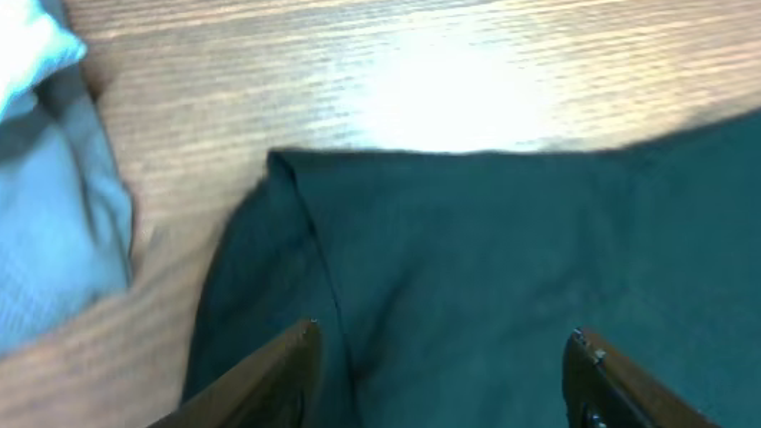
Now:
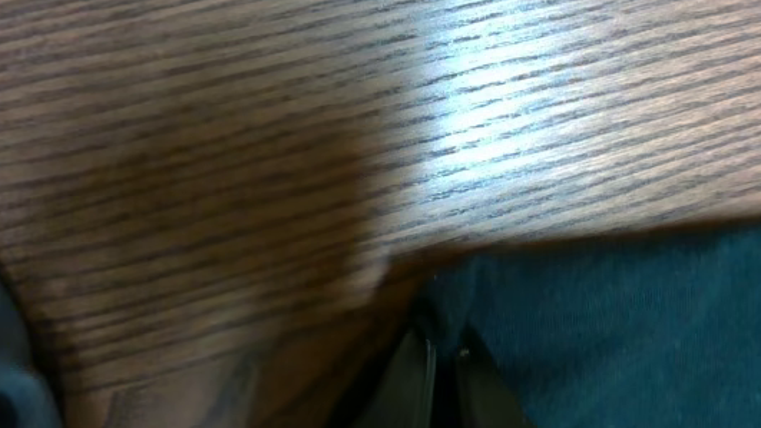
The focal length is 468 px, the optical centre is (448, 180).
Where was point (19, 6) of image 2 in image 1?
[149, 35]
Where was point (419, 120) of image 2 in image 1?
[334, 99]
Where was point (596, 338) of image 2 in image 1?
[426, 217]
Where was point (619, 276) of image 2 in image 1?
[438, 185]
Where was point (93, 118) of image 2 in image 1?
[172, 86]
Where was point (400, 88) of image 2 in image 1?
[326, 83]
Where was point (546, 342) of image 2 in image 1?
[397, 218]
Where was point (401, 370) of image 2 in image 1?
on the gripper
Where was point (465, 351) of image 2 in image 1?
on the gripper
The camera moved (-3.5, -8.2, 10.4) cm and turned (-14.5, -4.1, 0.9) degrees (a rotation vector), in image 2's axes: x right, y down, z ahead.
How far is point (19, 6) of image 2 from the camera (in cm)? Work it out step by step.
In image 1: (149, 35)
Lens distortion: small
Corrected for the turn = (149, 35) rotated by (14.5, 4.1, -0.9) degrees = (160, -94)
Disparity in x = 160 − 19 = 141 px
Pixels from centre = 160 − 448 = -288 px
Depth = (focal length × move right − pixels from centre × move ahead) / disparity = (468 × (-3.5) − (-288) × 10.4) / 141 = (-1638 − (-2995.2)) / 141 = 1357.2 / 141 = 9.6 cm
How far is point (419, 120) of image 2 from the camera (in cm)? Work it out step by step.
In image 1: (334, 99)
Lens distortion: small
Corrected for the turn = (334, 99) rotated by (14.5, 4.1, -0.9) degrees = (359, -27)
Disparity in y = -27 − 120 = -147 px
Pixels from centre = -27 − 180 = -207 px
Depth = (focal length × move down − pixels from centre × move ahead) / disparity = (468 × (-8.2) − (-207) × 10.4) / (-147) = (-3837.6 − (-2152.8)) / (-147) = -1684.8 / (-147) = 11.5 cm
